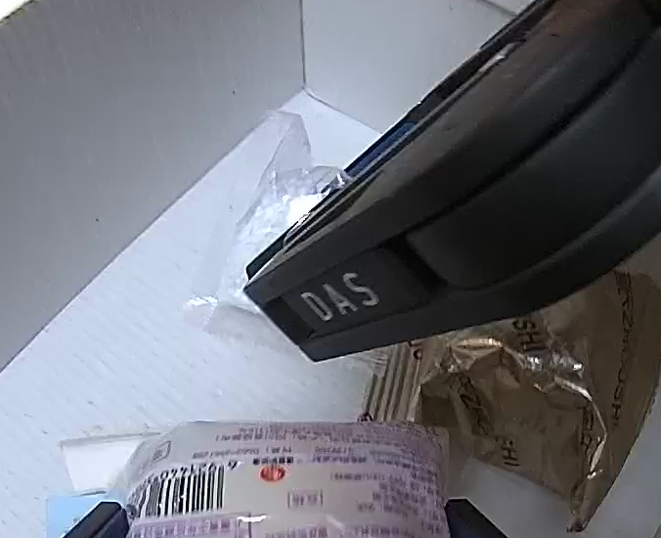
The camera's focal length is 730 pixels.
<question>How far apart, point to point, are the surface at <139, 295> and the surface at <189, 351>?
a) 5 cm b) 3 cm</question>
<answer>b)</answer>
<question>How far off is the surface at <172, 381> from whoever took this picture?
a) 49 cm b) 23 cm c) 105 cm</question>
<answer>b)</answer>
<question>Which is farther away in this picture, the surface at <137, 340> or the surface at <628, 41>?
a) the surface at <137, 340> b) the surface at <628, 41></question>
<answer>a)</answer>
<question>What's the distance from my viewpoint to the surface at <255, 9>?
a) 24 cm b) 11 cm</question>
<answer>a)</answer>
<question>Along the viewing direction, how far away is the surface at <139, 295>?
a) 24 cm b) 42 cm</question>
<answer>a)</answer>
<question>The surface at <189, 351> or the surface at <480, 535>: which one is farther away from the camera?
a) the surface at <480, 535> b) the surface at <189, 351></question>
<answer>b)</answer>
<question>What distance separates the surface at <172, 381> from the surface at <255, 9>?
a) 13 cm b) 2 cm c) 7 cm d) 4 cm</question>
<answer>a)</answer>
